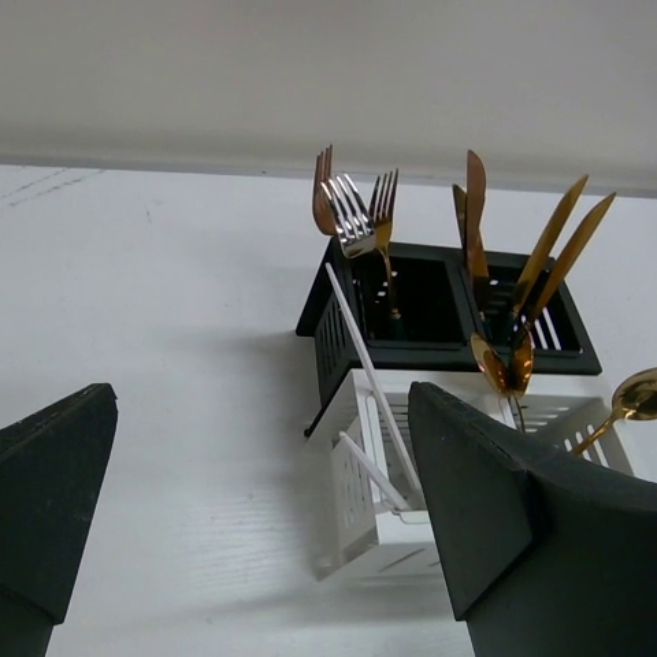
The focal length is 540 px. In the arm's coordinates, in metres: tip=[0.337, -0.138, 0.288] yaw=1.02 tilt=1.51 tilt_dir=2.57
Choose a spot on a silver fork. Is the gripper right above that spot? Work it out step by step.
Silver fork: pixel (355, 232)
Spot straight below the gripper: (195, 586)
Offset right in the picture ≈ 0.083 m
Offset up in the picture ≈ 0.198 m
Picture right, in the arm's axes = (cos(yaw), sin(yaw)) = (cos(1.02), sin(1.02)) = (0.523, 0.852)
Picture up, in the arm's axes = (-sin(yaw), cos(yaw)) = (-0.852, 0.523)
Move = offset right * picture right + offset up * picture up = 0.083 * (0.523, 0.852) + 0.198 * (-0.852, 0.523) = (-0.125, 0.174) m
New position = tip + move = (0.337, -0.138) + (-0.125, 0.174) = (0.212, 0.036) m
Distance to move = sqrt((-0.125)^2 + 0.174^2) = 0.214 m
Lined up (within 0.02 m)? 0.214 >= 0.02, so no
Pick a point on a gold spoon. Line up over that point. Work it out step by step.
Gold spoon: pixel (653, 393)
Spot straight below the gripper: (195, 586)
Offset right in the picture ≈ 0.264 m
Offset up in the picture ≈ 0.086 m
Picture right, in the arm's axes = (cos(yaw), sin(yaw)) = (cos(1.02), sin(1.02)) = (0.523, 0.852)
Picture up, in the arm's axes = (-sin(yaw), cos(yaw)) = (-0.852, 0.523)
Move = offset right * picture right + offset up * picture up = 0.264 * (0.523, 0.852) + 0.086 * (-0.852, 0.523) = (0.065, 0.270) m
New position = tip + move = (0.337, -0.138) + (0.065, 0.270) = (0.402, 0.132) m
Distance to move = sqrt(0.065^2 + 0.270^2) = 0.278 m
Already lined up (within 0.02 m)? 0.278 >= 0.02, so no
